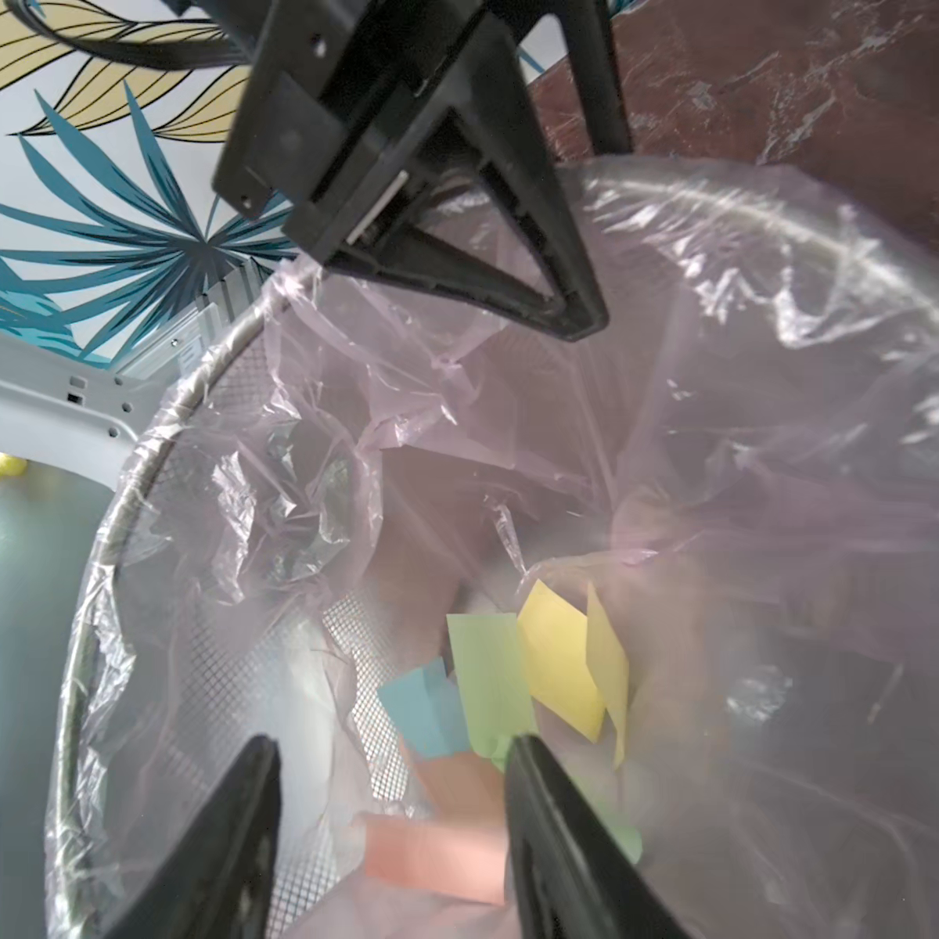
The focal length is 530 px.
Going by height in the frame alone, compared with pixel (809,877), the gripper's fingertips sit higher.
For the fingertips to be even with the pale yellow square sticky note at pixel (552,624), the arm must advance 143 millimeters.
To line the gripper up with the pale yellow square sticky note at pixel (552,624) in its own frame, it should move 80 millimeters right and 100 millimeters down.
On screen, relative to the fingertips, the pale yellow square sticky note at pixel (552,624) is higher.
